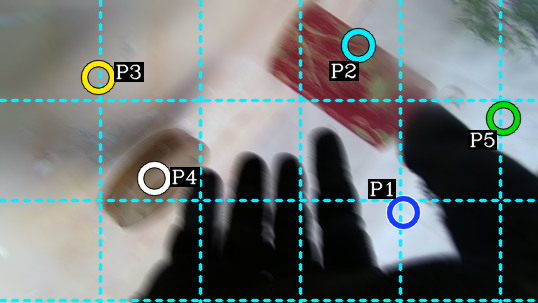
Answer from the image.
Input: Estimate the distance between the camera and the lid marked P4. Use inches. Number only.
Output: 6.5
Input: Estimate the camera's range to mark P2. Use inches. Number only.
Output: 9.5
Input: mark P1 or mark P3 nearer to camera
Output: mark P3
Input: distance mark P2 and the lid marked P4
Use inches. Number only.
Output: 9.1
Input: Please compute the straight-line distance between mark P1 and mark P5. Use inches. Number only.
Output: 13.5
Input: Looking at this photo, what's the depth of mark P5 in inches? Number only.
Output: 21.3
